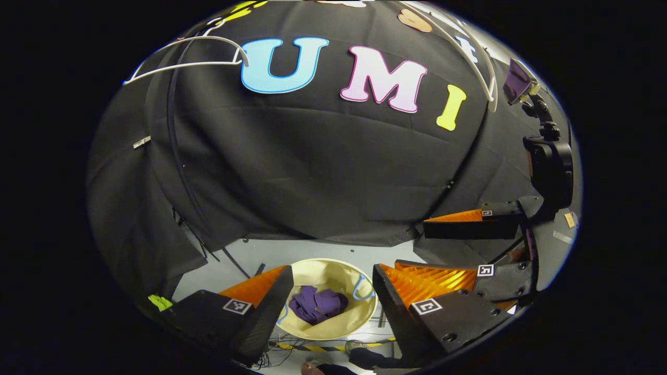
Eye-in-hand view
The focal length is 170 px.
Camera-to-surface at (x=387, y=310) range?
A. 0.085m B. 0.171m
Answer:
A
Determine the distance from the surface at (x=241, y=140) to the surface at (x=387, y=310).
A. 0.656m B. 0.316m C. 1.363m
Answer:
A
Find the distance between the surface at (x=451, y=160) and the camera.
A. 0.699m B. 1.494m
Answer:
A
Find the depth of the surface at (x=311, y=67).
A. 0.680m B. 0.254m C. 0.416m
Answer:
C
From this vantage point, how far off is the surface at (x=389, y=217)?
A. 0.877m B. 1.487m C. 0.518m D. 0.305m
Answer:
A
